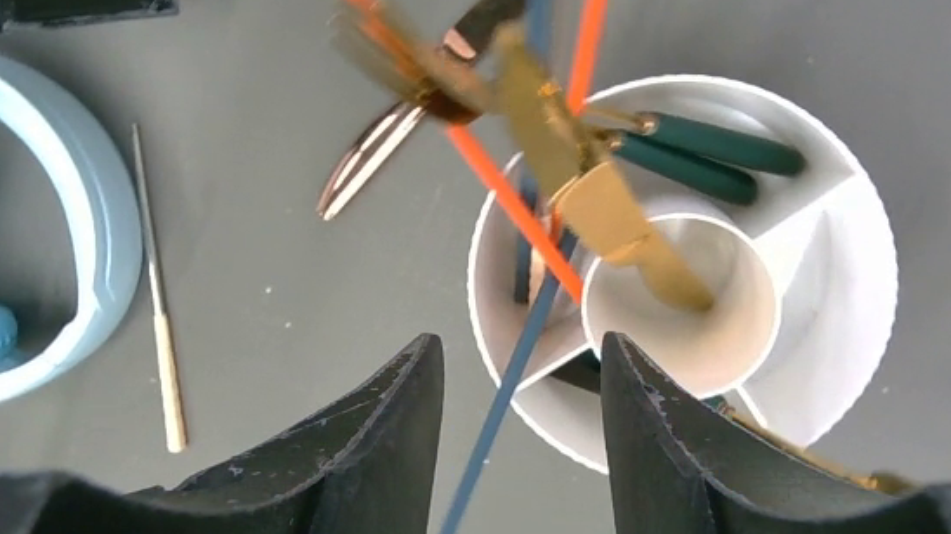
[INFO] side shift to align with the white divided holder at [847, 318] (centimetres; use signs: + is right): +12.2
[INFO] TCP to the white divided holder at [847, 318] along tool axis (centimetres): 6.6
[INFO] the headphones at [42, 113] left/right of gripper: left
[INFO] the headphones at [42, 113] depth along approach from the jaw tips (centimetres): 17.7
